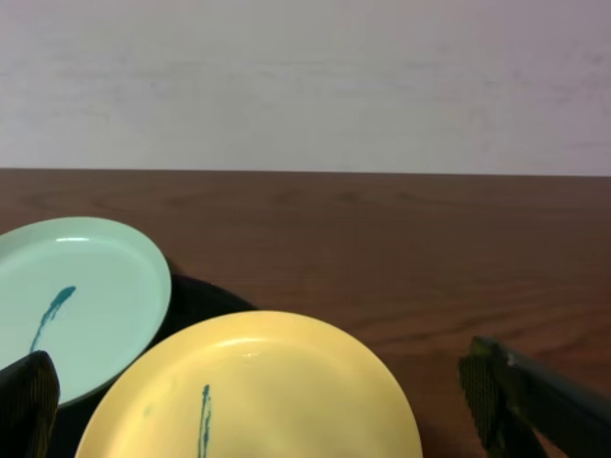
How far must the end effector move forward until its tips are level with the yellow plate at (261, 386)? approx. 128 mm
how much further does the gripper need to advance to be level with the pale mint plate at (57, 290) approx. 212 mm
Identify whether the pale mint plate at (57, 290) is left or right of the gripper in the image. left
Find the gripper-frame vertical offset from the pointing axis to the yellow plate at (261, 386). 132 mm down
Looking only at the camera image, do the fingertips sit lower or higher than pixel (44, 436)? higher
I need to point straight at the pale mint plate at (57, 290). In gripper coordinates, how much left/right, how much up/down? 157 mm to the left / 116 mm down
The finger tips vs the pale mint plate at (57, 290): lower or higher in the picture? lower
